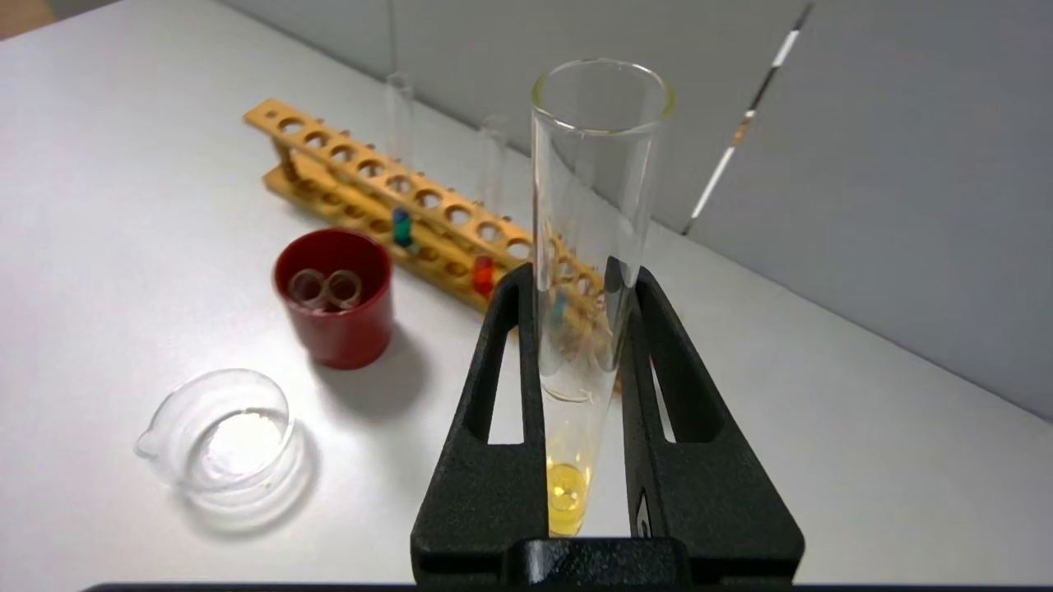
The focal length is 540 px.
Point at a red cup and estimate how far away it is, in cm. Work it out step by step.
Location: (345, 335)
Opposite edges: (331, 228), (336, 368)
Size in the image = √((336 - 331)² + (368 - 228)²) = 140 px
Physical size ≈ 10.8 cm
Depth = focal length · physical size / size in the image = 540 · 10.8 / 140 = 41.7 cm
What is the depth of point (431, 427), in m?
0.416
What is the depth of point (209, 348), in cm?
42.6
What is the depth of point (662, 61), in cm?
47.4
